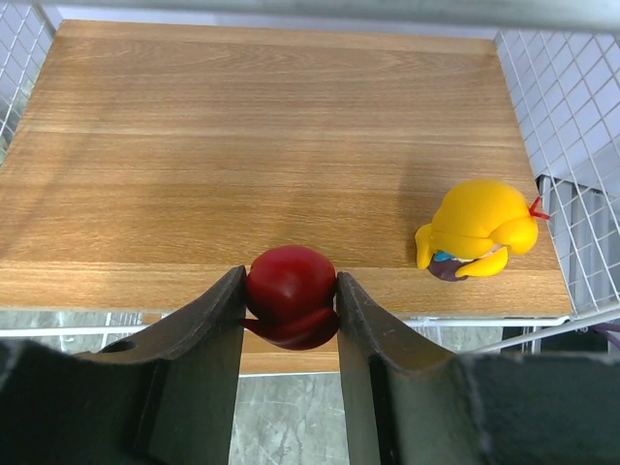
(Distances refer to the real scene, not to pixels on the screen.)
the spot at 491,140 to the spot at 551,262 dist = 3 in
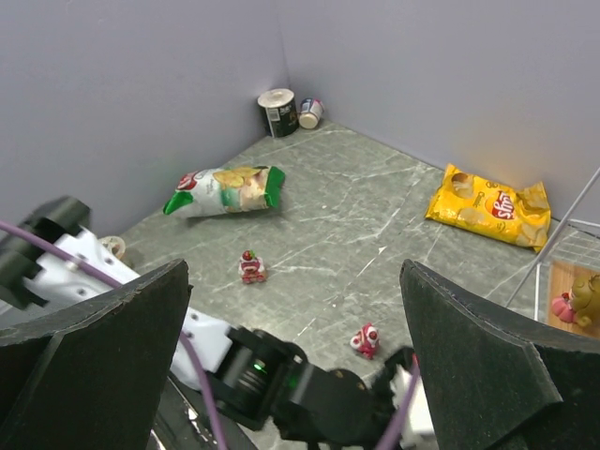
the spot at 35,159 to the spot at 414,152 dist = 33 in
